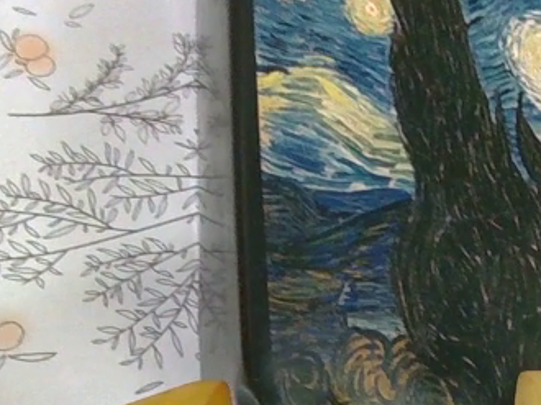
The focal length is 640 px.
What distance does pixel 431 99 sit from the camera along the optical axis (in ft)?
0.49

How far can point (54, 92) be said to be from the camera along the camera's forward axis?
222mm

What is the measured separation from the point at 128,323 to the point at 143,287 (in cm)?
1.2

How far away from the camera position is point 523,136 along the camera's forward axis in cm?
15.4

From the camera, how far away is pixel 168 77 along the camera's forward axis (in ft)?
0.76

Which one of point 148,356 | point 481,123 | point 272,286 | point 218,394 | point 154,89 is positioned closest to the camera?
point 218,394

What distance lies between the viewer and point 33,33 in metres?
0.23

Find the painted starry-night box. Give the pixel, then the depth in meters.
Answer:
[523,109], 0.156 meters

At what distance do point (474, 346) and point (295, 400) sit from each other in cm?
4.1

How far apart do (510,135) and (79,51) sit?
0.15 m

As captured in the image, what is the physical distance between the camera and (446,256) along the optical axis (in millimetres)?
139

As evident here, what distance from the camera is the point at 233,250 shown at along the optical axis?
134 millimetres

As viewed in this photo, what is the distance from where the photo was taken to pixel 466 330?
0.14m

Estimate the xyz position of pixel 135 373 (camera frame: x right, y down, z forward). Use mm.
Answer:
(-40, 51, 201)

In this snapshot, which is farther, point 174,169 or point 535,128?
point 174,169

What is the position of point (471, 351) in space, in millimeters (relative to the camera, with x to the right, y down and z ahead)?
(43, 32, 133)

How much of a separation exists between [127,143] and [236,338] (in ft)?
0.36

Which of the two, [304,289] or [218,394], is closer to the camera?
[218,394]
